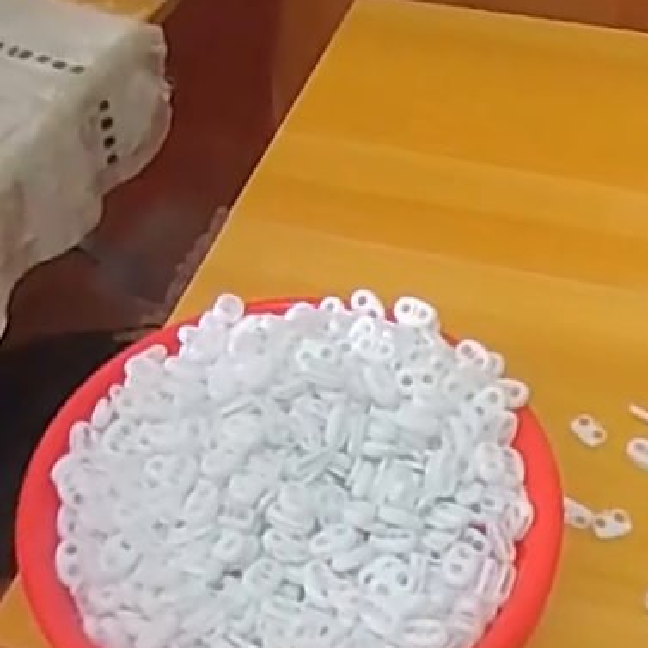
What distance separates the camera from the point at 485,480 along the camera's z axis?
49.3cm

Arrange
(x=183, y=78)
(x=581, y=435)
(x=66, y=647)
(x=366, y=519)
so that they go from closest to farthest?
(x=66, y=647), (x=366, y=519), (x=581, y=435), (x=183, y=78)

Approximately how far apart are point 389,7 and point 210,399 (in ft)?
1.261

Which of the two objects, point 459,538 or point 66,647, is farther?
point 459,538

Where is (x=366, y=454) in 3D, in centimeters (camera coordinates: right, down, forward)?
(2.0, 6.1, 49.5)

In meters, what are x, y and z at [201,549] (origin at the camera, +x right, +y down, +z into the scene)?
(-0.052, 0.097, 0.459)

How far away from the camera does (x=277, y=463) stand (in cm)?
48.6

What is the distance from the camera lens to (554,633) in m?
0.463

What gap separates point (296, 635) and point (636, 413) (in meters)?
0.218

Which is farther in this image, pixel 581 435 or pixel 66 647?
pixel 581 435

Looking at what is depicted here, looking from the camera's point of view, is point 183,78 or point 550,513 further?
point 183,78

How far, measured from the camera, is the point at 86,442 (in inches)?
19.89

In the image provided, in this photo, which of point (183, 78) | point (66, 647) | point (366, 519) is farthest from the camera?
point (183, 78)

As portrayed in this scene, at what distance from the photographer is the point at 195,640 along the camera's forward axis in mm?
437

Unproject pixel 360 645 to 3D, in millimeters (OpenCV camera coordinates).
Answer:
(15, 132, 437)

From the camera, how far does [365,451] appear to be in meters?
0.496

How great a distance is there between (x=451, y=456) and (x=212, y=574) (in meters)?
0.123

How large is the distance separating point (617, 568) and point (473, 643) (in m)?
0.087

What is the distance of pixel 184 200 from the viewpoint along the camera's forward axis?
1146 mm

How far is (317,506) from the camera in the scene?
1.570ft

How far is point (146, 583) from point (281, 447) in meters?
0.086

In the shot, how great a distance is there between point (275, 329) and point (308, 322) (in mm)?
17

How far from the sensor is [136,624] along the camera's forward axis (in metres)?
0.440
